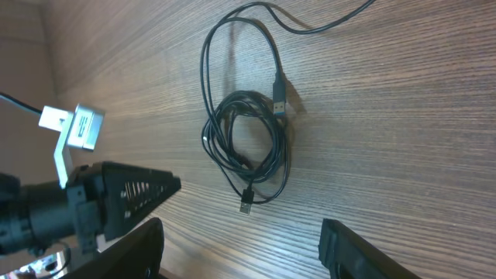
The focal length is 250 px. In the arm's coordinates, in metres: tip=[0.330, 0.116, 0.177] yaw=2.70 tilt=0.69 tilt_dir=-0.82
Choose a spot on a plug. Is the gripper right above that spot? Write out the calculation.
Plug: pixel (249, 194)
Spot straight below the gripper: (364, 146)
Offset right in the image ≈ -0.135 m
Offset up in the image ≈ -0.084 m
Image right, in the arm's axes = (cos(yaw), sin(yaw)) = (cos(2.70), sin(2.70)) = (-0.904, 0.427)
Image up, in the arm's axes = (-sin(yaw), cos(yaw)) = (-0.427, -0.904)
Move = offset right × image right + offset up × image up = -0.135 × (-0.904, 0.427) + (-0.084) × (-0.427, -0.904) = (0.158, 0.018) m
Target = tip + move = (0.330, 0.116) + (0.158, 0.018) = (0.488, 0.134) m
Length of the move = √(0.158² + 0.018²) = 0.159 m
Lined up (within 0.02 m)? 0.159 ≥ 0.02, so no
